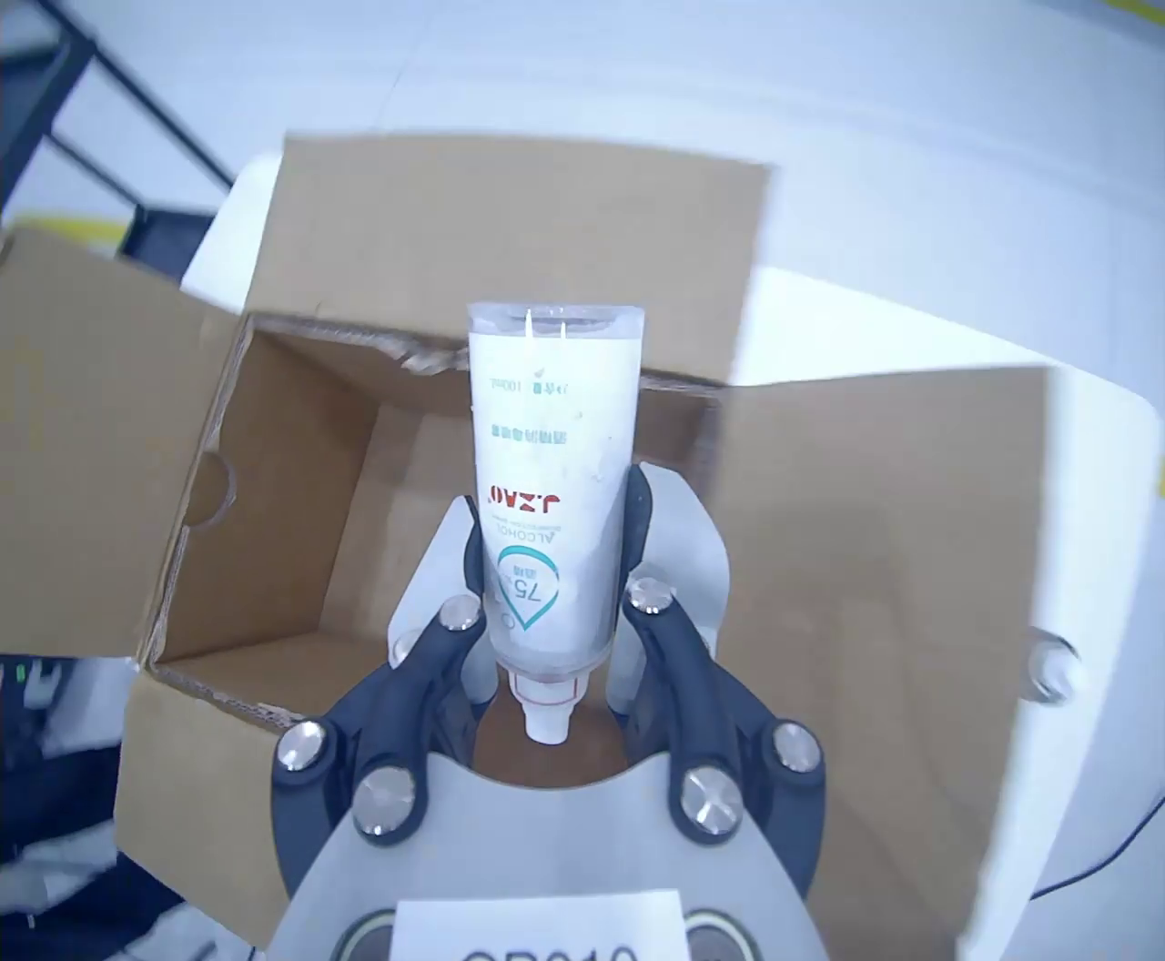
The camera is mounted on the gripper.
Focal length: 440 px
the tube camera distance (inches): 4
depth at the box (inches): 14
